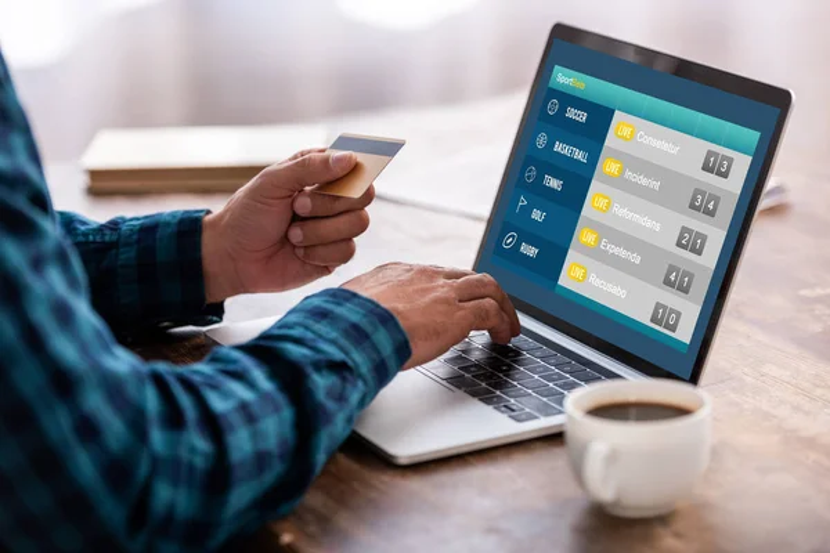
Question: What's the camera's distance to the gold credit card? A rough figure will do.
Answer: About 145 cm

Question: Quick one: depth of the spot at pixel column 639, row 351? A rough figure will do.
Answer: About 139 cm

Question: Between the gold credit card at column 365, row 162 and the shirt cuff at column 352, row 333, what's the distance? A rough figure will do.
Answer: About 22 cm

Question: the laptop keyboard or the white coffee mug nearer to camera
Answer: The white coffee mug

